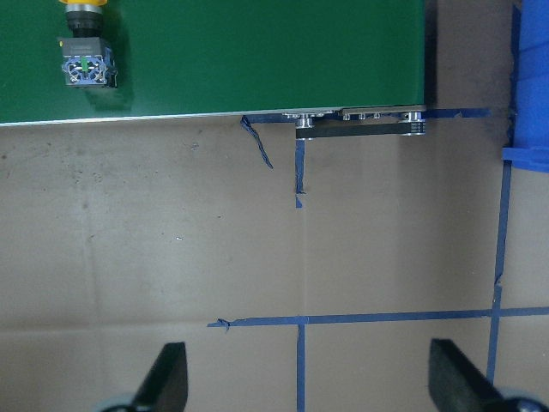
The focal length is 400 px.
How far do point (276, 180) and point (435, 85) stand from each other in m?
0.20

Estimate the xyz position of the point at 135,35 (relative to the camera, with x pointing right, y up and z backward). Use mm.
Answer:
(-127, 154, -359)

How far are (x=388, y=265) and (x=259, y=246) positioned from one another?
0.15 metres

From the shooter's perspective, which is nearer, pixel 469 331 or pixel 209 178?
pixel 209 178

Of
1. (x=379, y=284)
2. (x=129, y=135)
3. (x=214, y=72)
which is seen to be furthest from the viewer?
(x=379, y=284)

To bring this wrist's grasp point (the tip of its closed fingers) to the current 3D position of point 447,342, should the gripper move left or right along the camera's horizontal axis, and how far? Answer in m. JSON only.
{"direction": "right", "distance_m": 0.048}

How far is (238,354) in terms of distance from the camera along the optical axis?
19.20 inches

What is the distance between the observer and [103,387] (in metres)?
0.49

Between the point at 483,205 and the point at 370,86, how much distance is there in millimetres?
211

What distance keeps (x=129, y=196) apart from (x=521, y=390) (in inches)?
21.25

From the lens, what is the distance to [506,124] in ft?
1.47

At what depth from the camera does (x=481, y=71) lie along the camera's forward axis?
0.44m

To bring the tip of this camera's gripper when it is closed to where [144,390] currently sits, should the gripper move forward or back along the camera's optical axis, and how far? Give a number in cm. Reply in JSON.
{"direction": "back", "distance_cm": 4.8}

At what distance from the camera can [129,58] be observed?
0.36m

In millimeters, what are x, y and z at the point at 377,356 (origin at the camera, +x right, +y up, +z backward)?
(125, -186, -492)

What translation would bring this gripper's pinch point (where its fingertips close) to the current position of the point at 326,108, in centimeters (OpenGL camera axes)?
(3.5, 14.8, -21.1)

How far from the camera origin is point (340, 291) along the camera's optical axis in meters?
0.48

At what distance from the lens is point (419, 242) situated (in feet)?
1.54

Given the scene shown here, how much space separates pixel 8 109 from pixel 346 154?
1.109 feet

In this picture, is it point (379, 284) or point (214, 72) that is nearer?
point (214, 72)

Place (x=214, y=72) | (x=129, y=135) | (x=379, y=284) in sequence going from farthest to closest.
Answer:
(x=379, y=284), (x=129, y=135), (x=214, y=72)

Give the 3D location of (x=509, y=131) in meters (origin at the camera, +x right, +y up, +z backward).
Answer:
(0.263, 0.084, -0.449)

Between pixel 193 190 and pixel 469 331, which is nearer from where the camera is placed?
pixel 193 190

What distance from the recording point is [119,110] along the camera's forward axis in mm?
367

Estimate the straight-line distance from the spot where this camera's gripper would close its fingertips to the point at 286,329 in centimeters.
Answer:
33.6

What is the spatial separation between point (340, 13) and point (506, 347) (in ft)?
1.44

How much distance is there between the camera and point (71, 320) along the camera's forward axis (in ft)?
1.56
